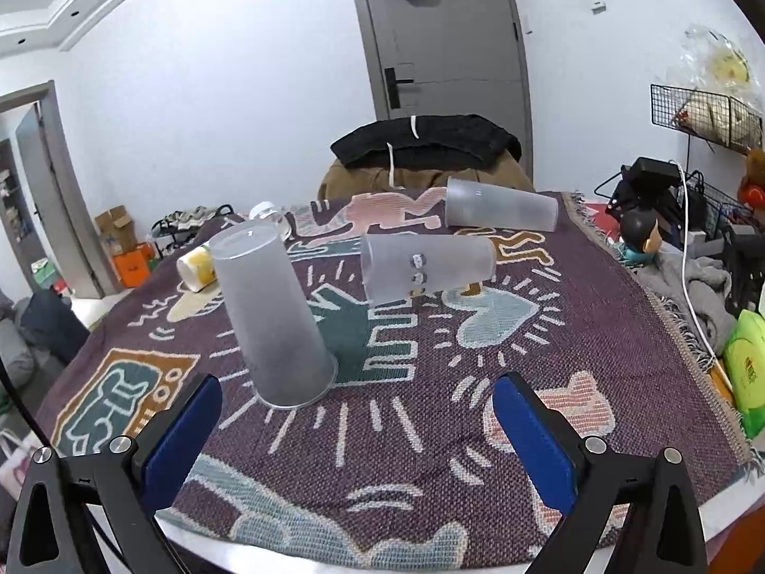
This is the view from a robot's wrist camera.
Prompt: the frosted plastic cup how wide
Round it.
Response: Around 7 centimetres across.

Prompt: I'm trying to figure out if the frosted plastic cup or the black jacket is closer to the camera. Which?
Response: Going with the frosted plastic cup.

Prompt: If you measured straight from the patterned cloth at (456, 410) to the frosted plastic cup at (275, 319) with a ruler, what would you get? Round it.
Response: Roughly 16 centimetres.

